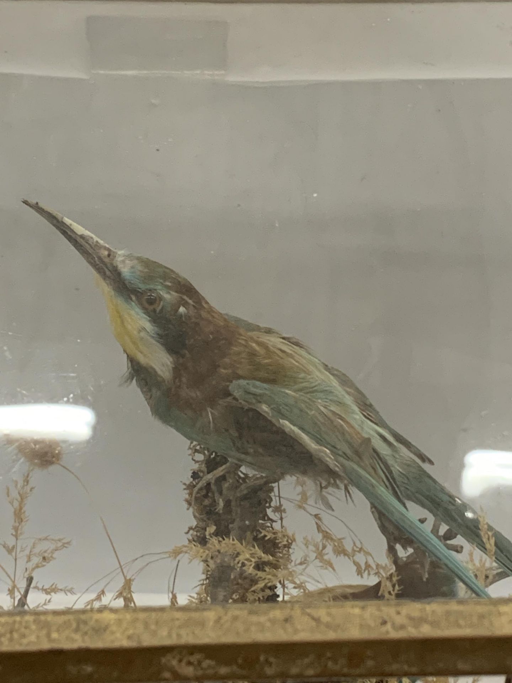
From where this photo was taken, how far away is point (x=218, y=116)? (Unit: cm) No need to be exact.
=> Somewhere near 35 cm.
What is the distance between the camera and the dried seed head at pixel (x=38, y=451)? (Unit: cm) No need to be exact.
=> I'd say 31 cm.
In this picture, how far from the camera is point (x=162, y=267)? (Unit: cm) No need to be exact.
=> About 33 cm.
